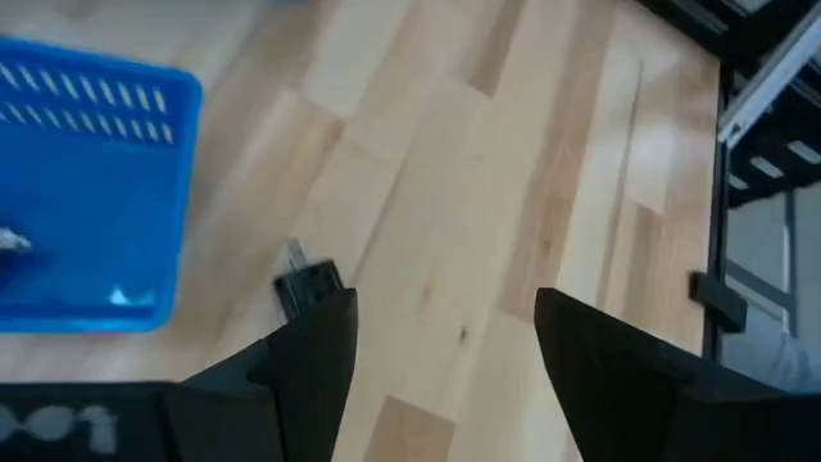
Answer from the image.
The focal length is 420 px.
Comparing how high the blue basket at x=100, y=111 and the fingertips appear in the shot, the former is higher.
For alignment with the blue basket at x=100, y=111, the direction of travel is left.
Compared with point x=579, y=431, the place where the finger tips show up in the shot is higher.
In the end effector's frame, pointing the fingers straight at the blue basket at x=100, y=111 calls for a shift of 16 cm left and 4 cm up.
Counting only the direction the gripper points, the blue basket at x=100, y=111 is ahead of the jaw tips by 11 cm.
